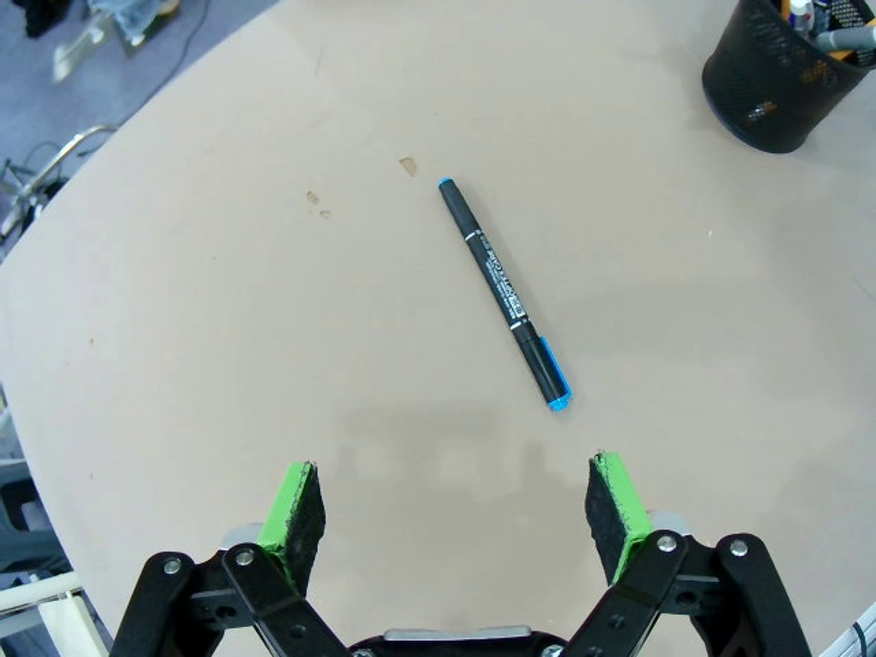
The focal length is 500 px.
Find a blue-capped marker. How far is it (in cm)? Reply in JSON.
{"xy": [534, 345], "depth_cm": 23.7}
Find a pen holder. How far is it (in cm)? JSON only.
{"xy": [771, 85], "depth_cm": 18.7}
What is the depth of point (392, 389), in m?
0.253
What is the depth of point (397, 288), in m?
0.258
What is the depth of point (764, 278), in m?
0.230
